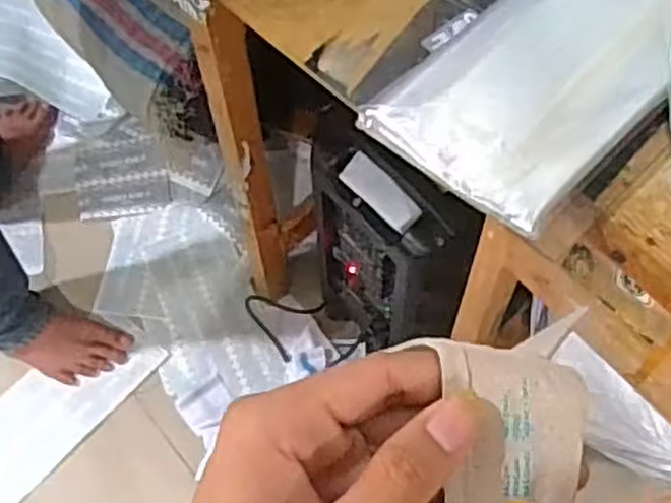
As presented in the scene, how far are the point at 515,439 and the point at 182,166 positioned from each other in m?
1.316

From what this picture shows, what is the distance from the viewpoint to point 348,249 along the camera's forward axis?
3.680ft

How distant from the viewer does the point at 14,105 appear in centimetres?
157.0

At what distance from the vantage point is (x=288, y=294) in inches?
54.45

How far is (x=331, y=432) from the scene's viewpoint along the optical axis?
236 millimetres

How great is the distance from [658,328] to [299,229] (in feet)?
2.411

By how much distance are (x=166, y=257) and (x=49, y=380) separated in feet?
0.921

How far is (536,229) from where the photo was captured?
0.523 meters

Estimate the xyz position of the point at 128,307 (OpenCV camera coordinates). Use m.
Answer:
(-0.341, 0.097, 1.356)

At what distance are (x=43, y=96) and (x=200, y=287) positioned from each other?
0.515 m

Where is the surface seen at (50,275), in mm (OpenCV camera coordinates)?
(-485, 47, 1409)

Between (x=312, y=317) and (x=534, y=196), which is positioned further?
(x=312, y=317)

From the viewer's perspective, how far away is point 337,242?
114.3 centimetres

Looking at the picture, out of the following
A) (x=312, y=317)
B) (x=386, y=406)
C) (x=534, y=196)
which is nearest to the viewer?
(x=386, y=406)

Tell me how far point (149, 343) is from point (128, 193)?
1.018ft

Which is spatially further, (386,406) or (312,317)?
(312,317)

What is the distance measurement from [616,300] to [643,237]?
0.074 meters

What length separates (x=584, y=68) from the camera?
578 millimetres

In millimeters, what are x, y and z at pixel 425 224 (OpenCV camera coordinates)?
(108, -30, 940)

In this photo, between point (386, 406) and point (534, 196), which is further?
point (534, 196)

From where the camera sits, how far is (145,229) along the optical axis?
1.443 meters

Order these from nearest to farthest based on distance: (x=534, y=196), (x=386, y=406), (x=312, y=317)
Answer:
(x=386, y=406) → (x=534, y=196) → (x=312, y=317)

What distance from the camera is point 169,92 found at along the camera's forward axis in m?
1.362
